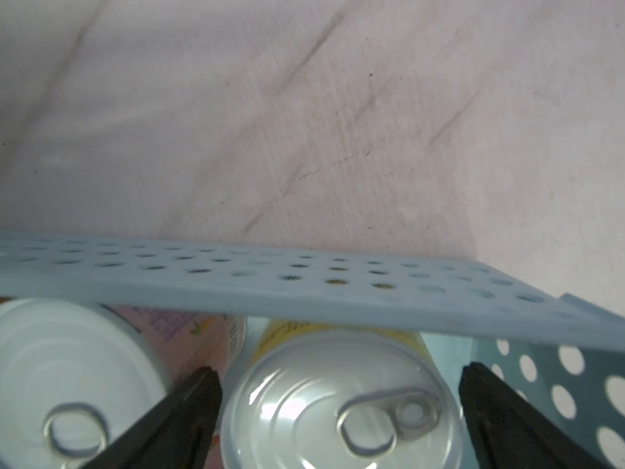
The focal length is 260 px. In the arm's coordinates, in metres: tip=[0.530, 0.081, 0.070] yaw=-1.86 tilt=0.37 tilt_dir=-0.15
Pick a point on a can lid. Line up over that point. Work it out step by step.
Can lid: pixel (323, 409)
Going straight down, the gripper lands at: (339, 379)
Error right in the picture ~ -0.004 m
Error up in the picture ~ -0.001 m
Picture right, in the arm's axes = (cos(yaw), sin(yaw)) = (cos(-1.86), sin(-1.86)) = (-0.285, -0.958)
Picture up, in the arm's axes = (-sin(yaw), cos(yaw)) = (0.958, -0.285)
Move = error right * picture right + error up * picture up = -0.004 * (-0.285, -0.958) + (-0.001) * (0.958, -0.285) = (0.000, 0.004) m
Target = tip + move = (0.530, 0.081) + (0.000, 0.004) = (0.530, 0.085) m
Length of the move = sqrt(0.000**2 + 0.004**2) = 0.004 m
Lined up to begin with (within 0.02 m)? 0.004 < 0.02, so yes
